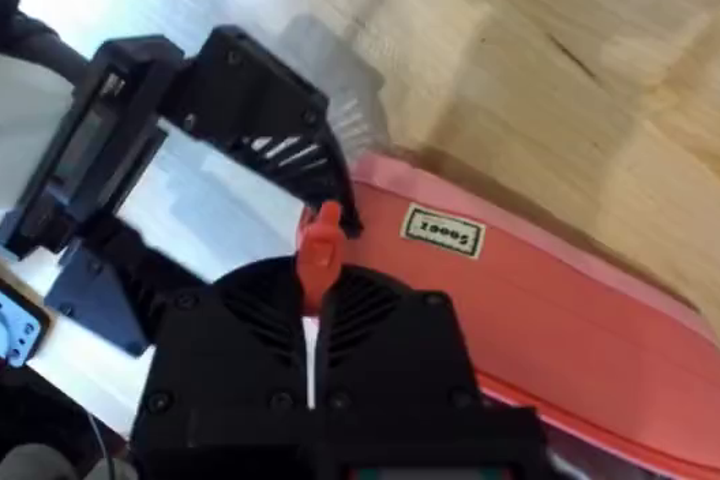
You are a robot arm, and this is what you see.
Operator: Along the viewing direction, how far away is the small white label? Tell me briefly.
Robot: About 0.229 meters from the camera.
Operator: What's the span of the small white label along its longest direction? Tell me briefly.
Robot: Around 0.037 meters, longest side.
